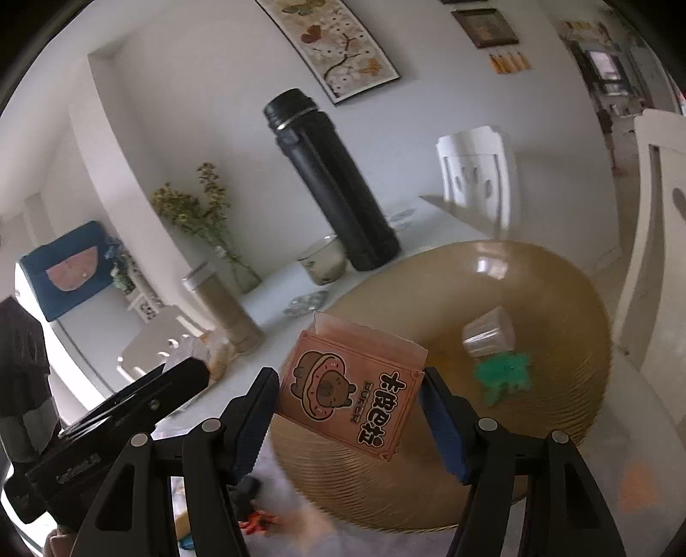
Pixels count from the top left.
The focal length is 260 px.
green toy visible - 1
point (488, 111) distance from viewpoint - 690 millimetres
point (407, 234) depth estimate - 600 millimetres
the pink card box vs point (446, 253) farther - Point (446, 253)
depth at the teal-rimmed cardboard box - Not visible
